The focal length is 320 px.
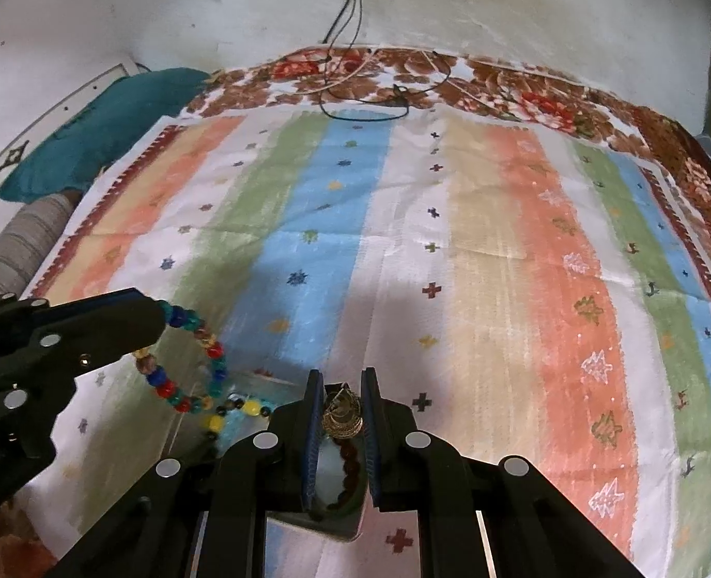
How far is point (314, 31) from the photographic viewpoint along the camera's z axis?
0.703 meters

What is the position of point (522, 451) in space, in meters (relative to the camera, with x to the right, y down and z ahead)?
(0.136, 0.129, 0.207)

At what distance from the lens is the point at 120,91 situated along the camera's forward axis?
0.636 m

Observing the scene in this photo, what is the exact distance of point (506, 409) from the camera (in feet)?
0.759

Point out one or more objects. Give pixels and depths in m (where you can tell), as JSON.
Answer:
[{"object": "black-and-yellow bead bracelet", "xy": [240, 409]}, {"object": "teal pillow", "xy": [105, 122], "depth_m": 0.548}, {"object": "gold earring", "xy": [343, 414], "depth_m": 0.114}, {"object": "shiny metal box", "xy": [193, 438], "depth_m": 0.218}]

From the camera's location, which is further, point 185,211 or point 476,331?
point 185,211

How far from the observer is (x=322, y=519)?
18.1cm

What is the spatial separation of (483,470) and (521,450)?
0.628 ft

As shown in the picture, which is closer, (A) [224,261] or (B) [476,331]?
(B) [476,331]

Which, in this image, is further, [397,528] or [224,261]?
[224,261]

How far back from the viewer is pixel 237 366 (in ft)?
0.902

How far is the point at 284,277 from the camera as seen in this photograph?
336 millimetres

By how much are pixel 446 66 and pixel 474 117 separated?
0.755ft

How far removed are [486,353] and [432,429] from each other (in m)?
0.086

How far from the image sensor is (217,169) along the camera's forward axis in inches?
19.42

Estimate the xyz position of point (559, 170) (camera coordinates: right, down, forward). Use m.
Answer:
(0.360, -0.214, 0.450)

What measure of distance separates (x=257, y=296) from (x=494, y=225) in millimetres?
292

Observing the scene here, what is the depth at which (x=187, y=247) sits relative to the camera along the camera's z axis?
37.6 centimetres
